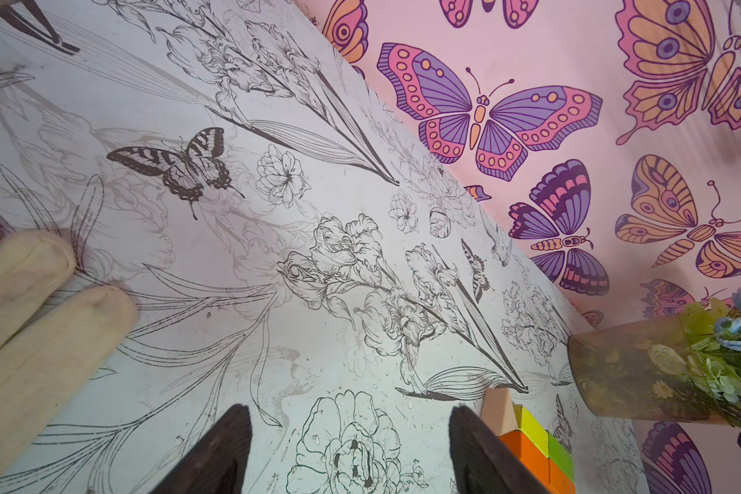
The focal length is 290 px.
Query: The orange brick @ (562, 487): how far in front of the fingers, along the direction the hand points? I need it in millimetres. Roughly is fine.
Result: about 131 mm
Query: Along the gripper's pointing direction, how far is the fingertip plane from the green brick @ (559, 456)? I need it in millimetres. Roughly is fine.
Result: about 157 mm
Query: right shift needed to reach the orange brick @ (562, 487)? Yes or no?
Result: yes
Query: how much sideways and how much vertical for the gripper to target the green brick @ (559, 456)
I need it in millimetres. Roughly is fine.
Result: 257 mm right and 283 mm down
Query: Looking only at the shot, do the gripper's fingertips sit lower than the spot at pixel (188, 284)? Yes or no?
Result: yes
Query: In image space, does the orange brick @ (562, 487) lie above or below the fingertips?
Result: below
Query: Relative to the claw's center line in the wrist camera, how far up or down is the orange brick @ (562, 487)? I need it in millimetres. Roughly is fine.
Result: 295 mm down
